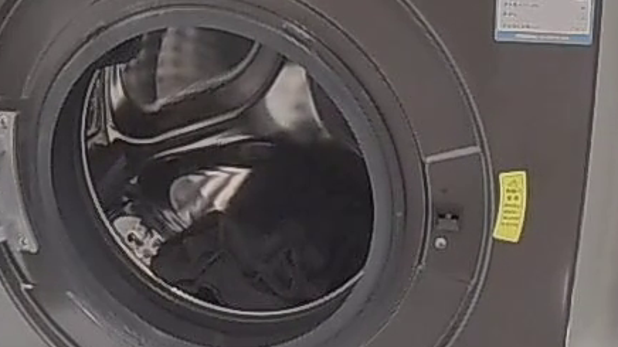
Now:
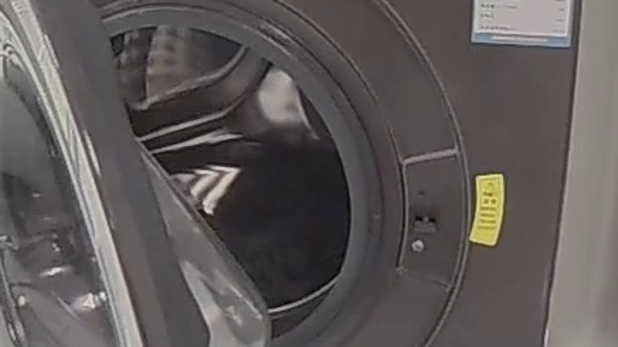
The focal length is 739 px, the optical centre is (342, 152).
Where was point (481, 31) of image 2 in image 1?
[504, 30]
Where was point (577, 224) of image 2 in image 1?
[586, 221]
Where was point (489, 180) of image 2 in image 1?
[512, 177]
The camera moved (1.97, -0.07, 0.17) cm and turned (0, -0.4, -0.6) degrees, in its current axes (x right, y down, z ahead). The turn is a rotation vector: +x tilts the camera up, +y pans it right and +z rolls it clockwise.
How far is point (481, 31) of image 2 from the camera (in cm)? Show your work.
Same point in image 1: (504, 30)
Lens distortion: small
With the camera's turn undone = (504, 30) rotated by (0, 0.4, 0.6) degrees = (511, 32)
Parallax in x = 511 − 481 = 30 px
Pixels from centre = 511 − 342 = 169 px
Depth = (focal length × move right − pixels from centre × move ahead) ÷ parallax = (739 × 1.97 − 169 × 0.17) ÷ 30 = (1455.83 − 28.73) ÷ 30 = 1427.1 ÷ 30 = 47.6 cm
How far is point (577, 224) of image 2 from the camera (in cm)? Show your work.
Same point in image 1: (586, 221)
Lens distortion: too large to triangulate
Depth by eye ≈ 99.7 cm
